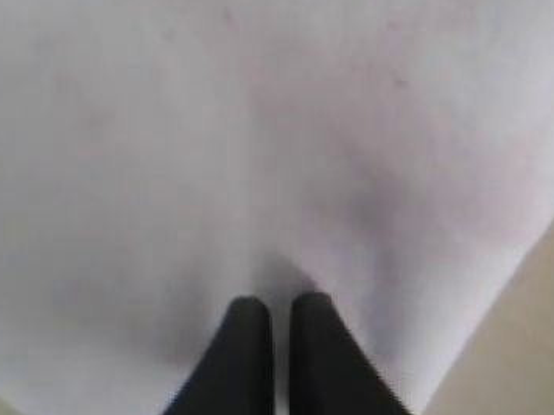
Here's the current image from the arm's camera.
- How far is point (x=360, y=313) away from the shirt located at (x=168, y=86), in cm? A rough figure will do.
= 6
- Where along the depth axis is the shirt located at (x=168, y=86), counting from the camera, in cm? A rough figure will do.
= 15
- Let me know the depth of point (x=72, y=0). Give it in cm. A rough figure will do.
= 15
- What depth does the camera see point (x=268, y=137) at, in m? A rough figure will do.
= 0.14
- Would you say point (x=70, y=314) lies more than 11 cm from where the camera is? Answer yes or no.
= Yes
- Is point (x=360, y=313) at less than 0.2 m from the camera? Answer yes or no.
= Yes
